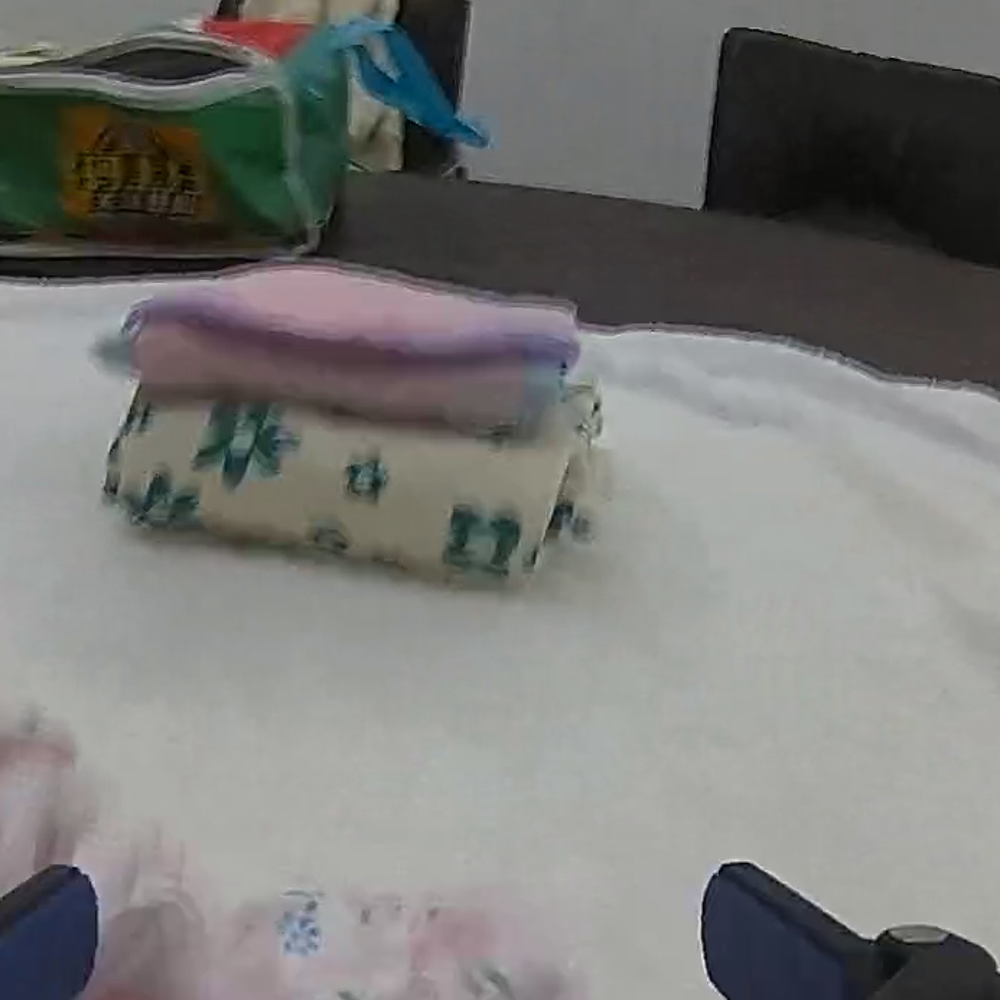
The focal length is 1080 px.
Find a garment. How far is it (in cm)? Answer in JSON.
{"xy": [435, 504], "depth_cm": 34.5}
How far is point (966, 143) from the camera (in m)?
1.323
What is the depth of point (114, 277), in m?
0.670
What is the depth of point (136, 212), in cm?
70.3
